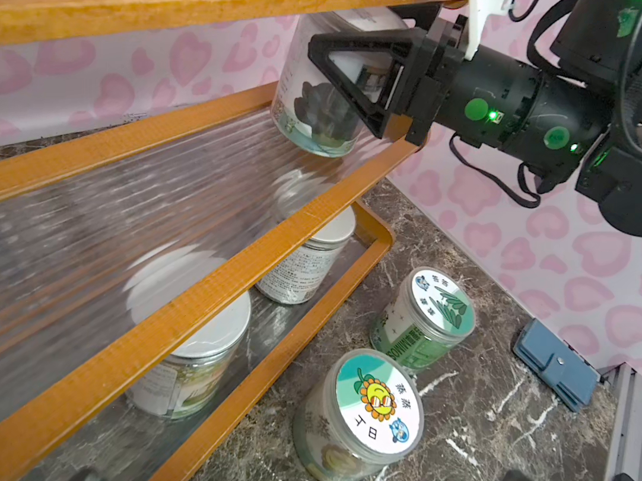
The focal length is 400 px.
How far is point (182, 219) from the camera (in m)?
0.257
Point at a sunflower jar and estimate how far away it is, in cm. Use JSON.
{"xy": [357, 421], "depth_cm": 29.8}
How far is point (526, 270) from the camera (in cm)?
69.7
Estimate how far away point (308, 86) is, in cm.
30.7
